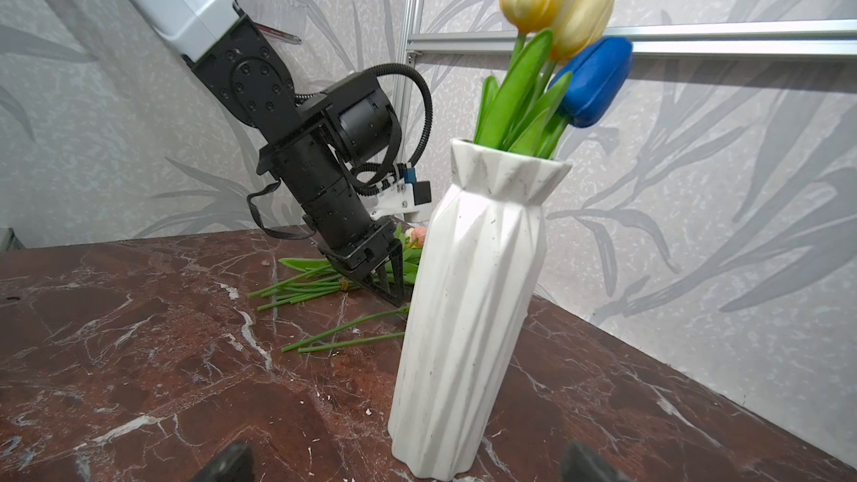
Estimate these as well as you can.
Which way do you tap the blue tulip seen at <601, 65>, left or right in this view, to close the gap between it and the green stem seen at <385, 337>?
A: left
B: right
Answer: A
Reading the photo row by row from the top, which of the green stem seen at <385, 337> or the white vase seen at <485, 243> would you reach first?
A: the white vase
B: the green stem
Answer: A
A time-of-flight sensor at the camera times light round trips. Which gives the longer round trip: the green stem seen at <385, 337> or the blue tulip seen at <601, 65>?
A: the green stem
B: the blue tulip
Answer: A
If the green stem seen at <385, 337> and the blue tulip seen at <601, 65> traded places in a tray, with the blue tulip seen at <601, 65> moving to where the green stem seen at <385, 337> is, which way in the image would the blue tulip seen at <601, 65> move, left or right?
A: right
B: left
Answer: B
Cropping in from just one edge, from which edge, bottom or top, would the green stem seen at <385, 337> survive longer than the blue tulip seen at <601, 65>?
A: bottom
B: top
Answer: B
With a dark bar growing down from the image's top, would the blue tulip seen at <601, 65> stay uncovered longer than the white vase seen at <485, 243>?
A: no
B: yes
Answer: A
